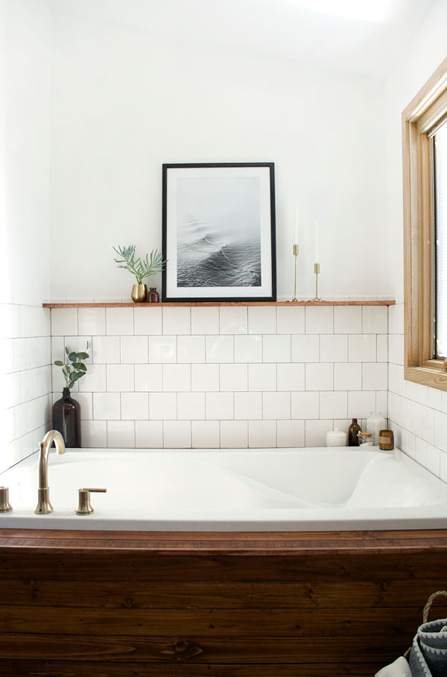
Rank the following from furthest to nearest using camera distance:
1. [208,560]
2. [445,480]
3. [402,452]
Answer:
[402,452] > [445,480] > [208,560]

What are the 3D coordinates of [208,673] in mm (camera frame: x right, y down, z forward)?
(-45, 1043, 1316)

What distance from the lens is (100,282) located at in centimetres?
234

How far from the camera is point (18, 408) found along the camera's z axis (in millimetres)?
1997

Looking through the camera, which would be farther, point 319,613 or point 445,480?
point 445,480

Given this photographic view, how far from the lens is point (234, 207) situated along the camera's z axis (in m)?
2.28

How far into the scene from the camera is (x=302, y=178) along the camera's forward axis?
7.60 ft

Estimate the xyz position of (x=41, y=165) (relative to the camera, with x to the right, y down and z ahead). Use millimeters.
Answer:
(-964, -917, 2242)

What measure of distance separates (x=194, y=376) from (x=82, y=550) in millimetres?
1148

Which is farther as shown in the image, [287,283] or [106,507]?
[287,283]

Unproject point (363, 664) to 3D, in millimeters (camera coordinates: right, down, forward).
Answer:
(432, 1011, 1312)

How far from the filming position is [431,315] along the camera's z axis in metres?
1.93

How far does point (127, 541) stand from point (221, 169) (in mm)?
1847

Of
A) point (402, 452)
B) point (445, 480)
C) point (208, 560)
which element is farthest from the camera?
point (402, 452)

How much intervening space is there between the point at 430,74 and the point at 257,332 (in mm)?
1381

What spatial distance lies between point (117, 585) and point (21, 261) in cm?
151

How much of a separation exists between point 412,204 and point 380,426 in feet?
3.72

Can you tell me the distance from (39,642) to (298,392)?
155 centimetres

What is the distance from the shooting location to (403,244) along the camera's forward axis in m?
2.05

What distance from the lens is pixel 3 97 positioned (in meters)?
1.88

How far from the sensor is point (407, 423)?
2.05 m

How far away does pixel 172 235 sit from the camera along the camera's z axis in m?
2.28
